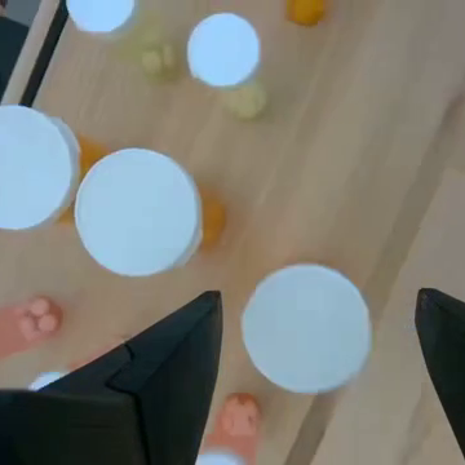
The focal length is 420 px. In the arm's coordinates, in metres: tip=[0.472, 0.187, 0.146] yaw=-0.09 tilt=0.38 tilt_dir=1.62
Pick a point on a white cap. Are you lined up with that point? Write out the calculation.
White cap: at (306, 322)
Where the gripper would land: (316, 295)
Gap right in the image ≈ -0.003 m
Gap up in the image ≈ -0.009 m
Image right, in the arm's axes = (cos(yaw), sin(yaw)) = (cos(-0.09), sin(-0.09)) = (0.996, -0.090)
Image up, in the arm's axes = (-sin(yaw), cos(yaw)) = (0.090, 0.996)
Move = gap right · image right + gap up · image up = -0.003 · (0.996, -0.090) + (-0.009) · (0.090, 0.996) = (-0.004, -0.009) m
Goal = tip + move = (0.472, 0.187) + (-0.004, -0.009) = (0.468, 0.178) m
Distance to move = √((-0.004)² + (-0.009)²) = 0.010 m
Lined up (within 0.02 m)? 0.010 < 0.02, so yes
